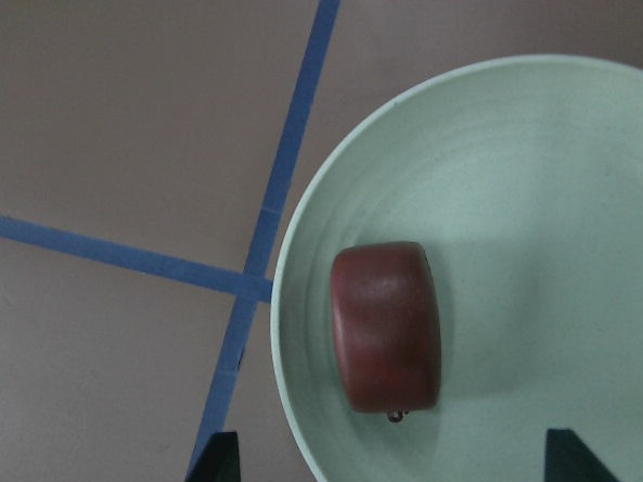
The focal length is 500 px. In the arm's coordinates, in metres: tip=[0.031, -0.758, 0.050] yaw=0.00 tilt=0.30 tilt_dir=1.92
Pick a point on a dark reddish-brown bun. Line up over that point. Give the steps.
Dark reddish-brown bun: pixel (388, 326)
Spot straight below the gripper: (391, 426)
Offset right in the image ≈ 0.001 m
Offset up in the image ≈ 0.037 m
Image right, in the arm's axes = (cos(yaw), sin(yaw)) = (cos(0.00), sin(0.00)) = (1.000, 0.000)
Image up, in the arm's axes = (-sin(yaw), cos(yaw)) = (0.000, 1.000)
Move = offset right * image right + offset up * image up = 0.001 * (1.000, 0.000) + 0.037 * (0.000, 1.000) = (0.001, 0.037) m
Goal = tip + move = (0.031, -0.758) + (0.001, 0.037) = (0.032, -0.721) m
Length of the move = sqrt(0.001^2 + 0.037^2) = 0.037 m
Lined up before the move (within 0.02 m)? 0.037 >= 0.02, so no
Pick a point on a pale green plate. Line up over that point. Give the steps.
Pale green plate: pixel (563, 217)
Spot straight below the gripper: (391, 426)
Offset right in the image ≈ 0.071 m
Offset up in the image ≈ 0.080 m
Image right, in the arm's axes = (cos(yaw), sin(yaw)) = (cos(0.00), sin(0.00)) = (1.000, 0.000)
Image up, in the arm's axes = (-sin(yaw), cos(yaw)) = (0.000, 1.000)
Move = offset right * image right + offset up * image up = 0.071 * (1.000, 0.000) + 0.080 * (0.000, 1.000) = (0.071, 0.080) m
Goal = tip + move = (0.031, -0.758) + (0.071, 0.080) = (0.102, -0.678) m
Length of the move = sqrt(0.071^2 + 0.080^2) = 0.107 m
Lined up before the move (within 0.02 m)? 0.107 >= 0.02, so no
